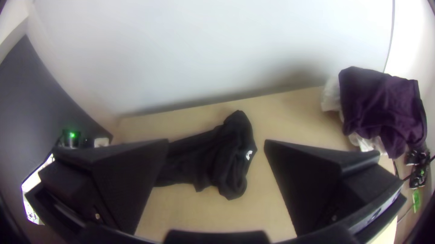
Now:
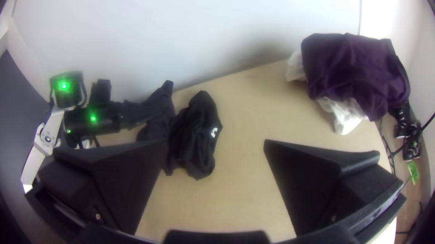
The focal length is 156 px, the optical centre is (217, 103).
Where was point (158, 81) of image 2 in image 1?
[189, 90]
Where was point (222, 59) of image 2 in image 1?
[257, 77]
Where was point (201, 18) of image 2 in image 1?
[242, 34]
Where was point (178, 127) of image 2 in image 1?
[212, 145]
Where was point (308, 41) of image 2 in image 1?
[346, 75]
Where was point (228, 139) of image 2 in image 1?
[262, 163]
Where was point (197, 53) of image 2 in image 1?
[233, 69]
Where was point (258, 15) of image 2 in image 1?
[298, 37]
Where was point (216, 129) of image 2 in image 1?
[251, 151]
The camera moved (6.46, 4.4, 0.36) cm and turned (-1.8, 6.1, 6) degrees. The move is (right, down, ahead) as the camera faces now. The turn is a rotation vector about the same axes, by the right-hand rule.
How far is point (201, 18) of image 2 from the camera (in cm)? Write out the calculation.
Match in image 1: (242, 34)
Lens distortion: too large to triangulate
Depth ≈ 49.6 cm
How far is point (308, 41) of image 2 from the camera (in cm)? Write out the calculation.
Match in image 1: (346, 75)
Lens distortion: too large to triangulate
Depth ≈ 34.6 cm
